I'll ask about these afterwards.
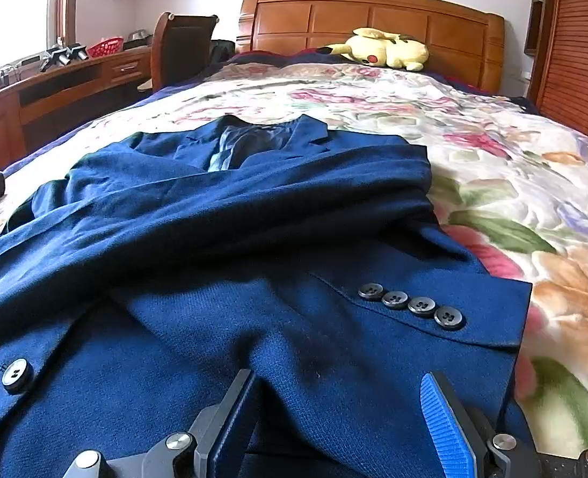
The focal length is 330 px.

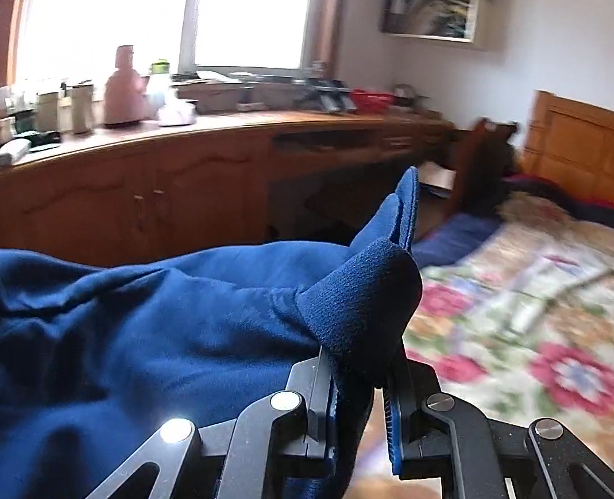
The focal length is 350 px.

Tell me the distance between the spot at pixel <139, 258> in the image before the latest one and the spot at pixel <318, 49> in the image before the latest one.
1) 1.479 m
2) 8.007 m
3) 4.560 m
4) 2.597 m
1)
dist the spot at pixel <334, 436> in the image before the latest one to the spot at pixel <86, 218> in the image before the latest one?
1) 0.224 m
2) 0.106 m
1)
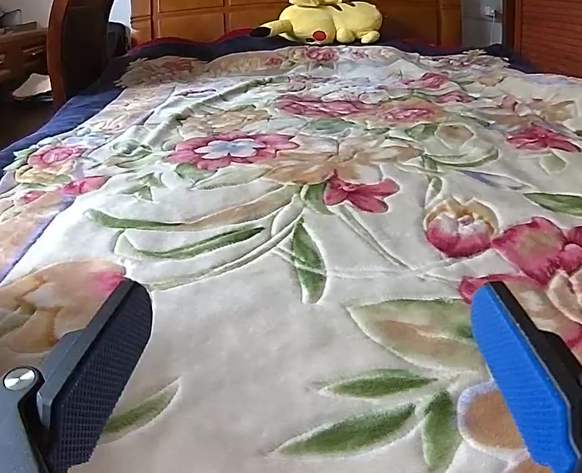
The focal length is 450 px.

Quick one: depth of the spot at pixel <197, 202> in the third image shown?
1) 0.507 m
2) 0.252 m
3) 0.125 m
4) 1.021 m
1)
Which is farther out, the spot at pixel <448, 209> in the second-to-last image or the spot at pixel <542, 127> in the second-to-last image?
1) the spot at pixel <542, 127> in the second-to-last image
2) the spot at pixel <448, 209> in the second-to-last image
1)
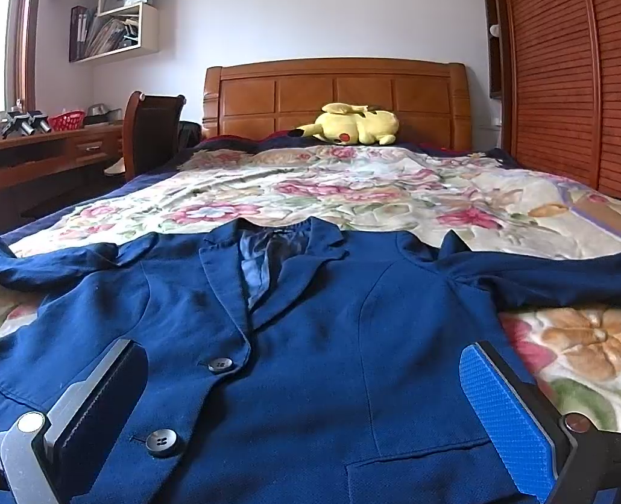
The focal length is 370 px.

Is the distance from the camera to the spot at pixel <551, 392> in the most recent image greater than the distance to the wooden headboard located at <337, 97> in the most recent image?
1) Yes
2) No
2)
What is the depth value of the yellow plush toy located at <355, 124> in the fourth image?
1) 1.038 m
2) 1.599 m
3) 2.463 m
2)
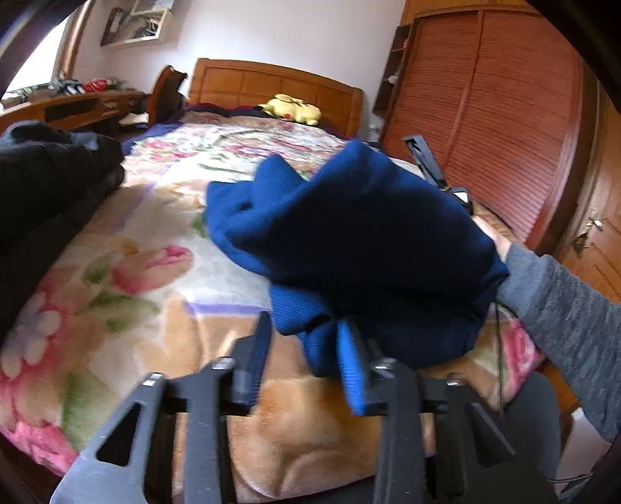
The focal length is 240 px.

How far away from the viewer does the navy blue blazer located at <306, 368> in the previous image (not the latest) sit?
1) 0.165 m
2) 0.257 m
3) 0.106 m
2)
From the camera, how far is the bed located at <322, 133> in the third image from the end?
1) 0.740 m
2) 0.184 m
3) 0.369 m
1)
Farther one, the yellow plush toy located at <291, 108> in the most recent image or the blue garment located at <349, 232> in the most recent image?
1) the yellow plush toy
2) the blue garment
1)
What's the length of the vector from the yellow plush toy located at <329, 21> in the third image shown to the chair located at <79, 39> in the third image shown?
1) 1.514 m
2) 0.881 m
2)
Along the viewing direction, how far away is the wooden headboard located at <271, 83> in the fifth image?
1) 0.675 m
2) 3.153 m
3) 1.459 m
3)
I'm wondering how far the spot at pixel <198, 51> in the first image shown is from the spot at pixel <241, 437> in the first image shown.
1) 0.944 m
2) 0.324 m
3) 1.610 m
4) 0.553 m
3)
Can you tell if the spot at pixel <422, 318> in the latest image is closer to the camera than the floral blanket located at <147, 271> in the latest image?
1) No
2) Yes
2)
